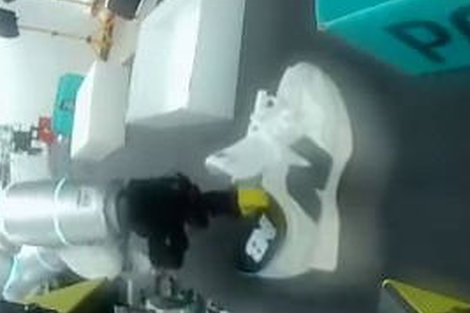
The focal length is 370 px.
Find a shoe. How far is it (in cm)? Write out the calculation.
Position in the image: (294, 148)
Edges: (262, 94), (321, 269)
Span in pixels = sqrt((321 - 262)^2 + (269 - 94)^2) = 185 px
Physical span ≈ 24.4 cm
Depth = focal length * physical span / span in pixels = 370 * 24.4 / 185 = 48.8 cm
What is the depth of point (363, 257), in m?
0.43
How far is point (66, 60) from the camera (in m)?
4.23
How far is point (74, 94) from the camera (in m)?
1.84
